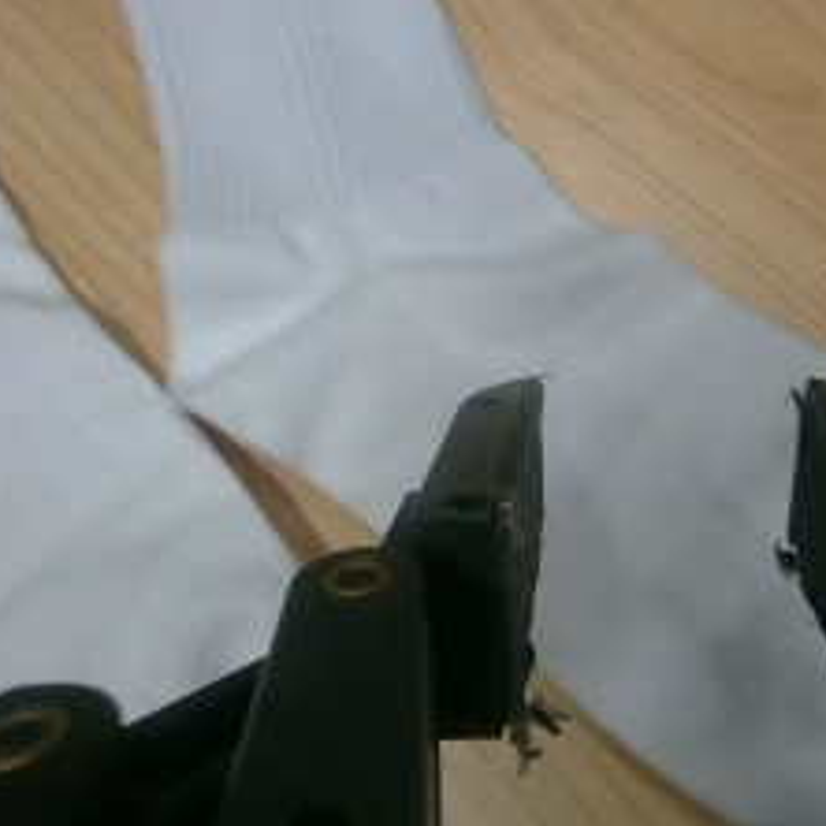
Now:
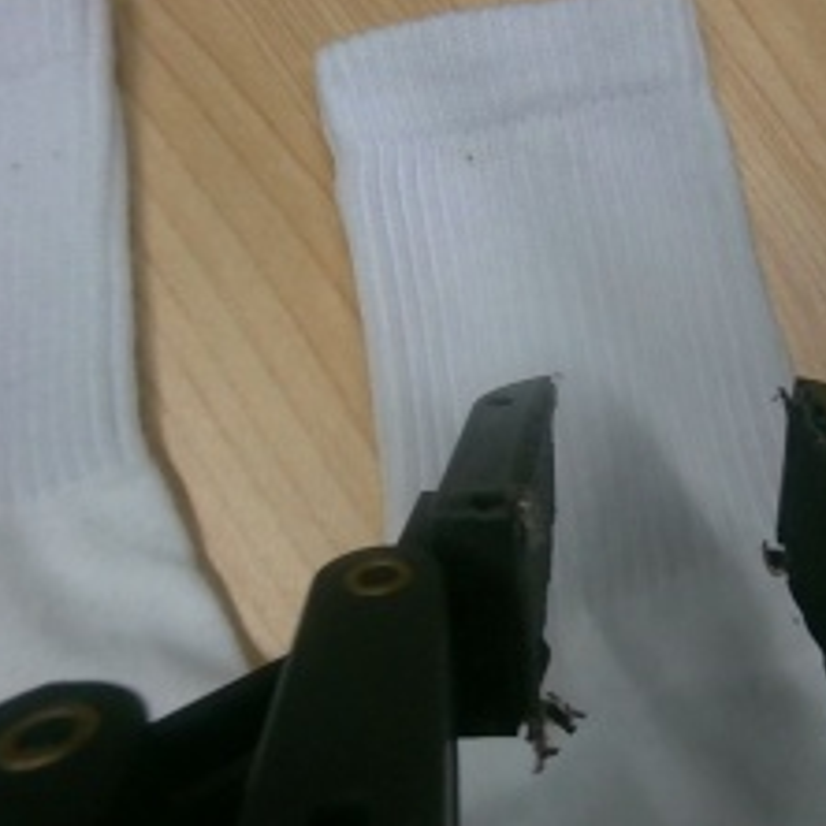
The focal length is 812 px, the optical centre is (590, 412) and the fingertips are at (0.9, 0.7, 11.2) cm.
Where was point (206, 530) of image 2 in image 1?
[39, 225]
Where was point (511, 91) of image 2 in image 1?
out of view
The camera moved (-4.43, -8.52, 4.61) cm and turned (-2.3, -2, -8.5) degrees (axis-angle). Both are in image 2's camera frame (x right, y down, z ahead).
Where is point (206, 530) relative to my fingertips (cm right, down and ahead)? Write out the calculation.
Same point in image 1: (39, 225)
Lens distortion: small
Corrected for the turn = (39, 225) rotated by (2.3, 2, 8.5) degrees = (109, 118)
Parallax in y = 118 - 530 = -412 px
Pixels from centre = 118 - 412 = -294 px
Depth = (focal length × move down - pixels from centre × move ahead) / parallax = (812 × (-8.52) - (-294) × 4.61) / (-412) = (-6918.24 - (-1355.34)) / (-412) = -5562.9 / (-412) = 13.5 cm
Right of the camera = (x - centre x) × depth / focal length = (206 - 590) × 13.5 / 812 = -6.4 cm
Down from the camera = (y - centre y) × depth / focal length = (530 - 412) × 13.5 / 812 = 2.0 cm
From the fingertips = (right, down, depth) - fingertips = (-6.4, 2.0, 13.5) - (0.9, 0.7, 11.2) = (-7.3, 1.3, 2.3) cm
Would closing now pinch that exact spot? no
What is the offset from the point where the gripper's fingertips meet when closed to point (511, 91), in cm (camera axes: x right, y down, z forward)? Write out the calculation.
Same point in image 1: out of view, so can't triangulate
Depth by eye ≈ 15.3 cm
Right of the camera = (x - centre x) × depth / focal length = (511 - 590) × 15.3 / 812 = -1.5 cm
Down from the camera = (y - centre y) × depth / focal length = (91 - 412) × 15.3 / 812 = -6.0 cm
From the fingertips = (right, down, depth) - fingertips = (-1.5, -6.0, 15.3) - (0.9, 0.7, 11.2) = (-2.4, -6.7, 4.1) cm
Would closing now pinch that exact spot? no
